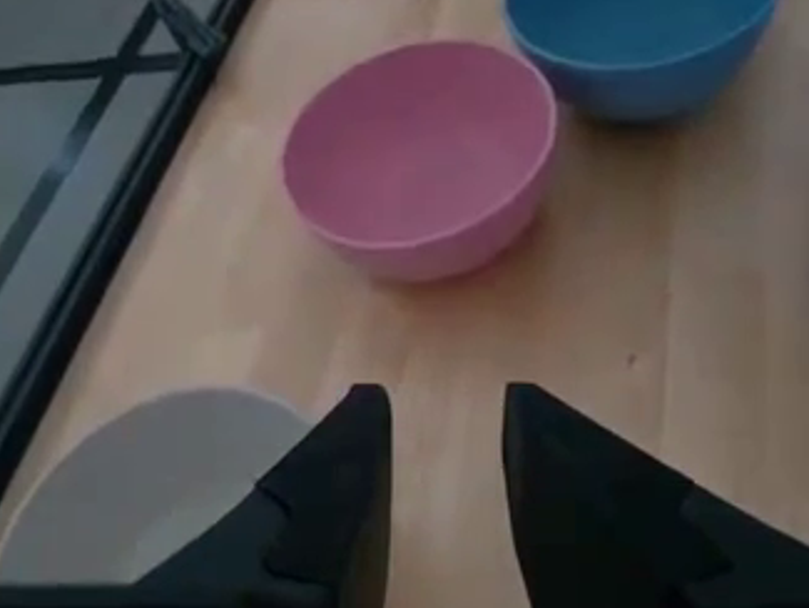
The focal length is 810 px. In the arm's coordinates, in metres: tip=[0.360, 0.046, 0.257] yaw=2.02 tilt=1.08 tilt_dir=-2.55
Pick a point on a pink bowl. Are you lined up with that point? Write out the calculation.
Pink bowl: pixel (416, 153)
Spot straight below the gripper: below the image
Error right in the image: about -0.046 m
Error up in the image: about 0.314 m
Image right, in the arm's axes = (cos(yaw), sin(yaw)) = (cos(2.02), sin(2.02)) = (-0.434, 0.901)
Image up, in the arm's axes = (-sin(yaw), cos(yaw)) = (-0.901, -0.434)
Move = error right * image right + error up * image up = -0.046 * (-0.434, 0.901) + 0.314 * (-0.901, -0.434) = (-0.263, -0.178) m
Target = tip + move = (0.360, 0.046) + (-0.263, -0.178) = (0.097, -0.132) m
Length of the move = sqrt((-0.263)^2 + (-0.178)^2) = 0.318 m
Lined up (within 0.02 m)? 0.318 >= 0.02, so no
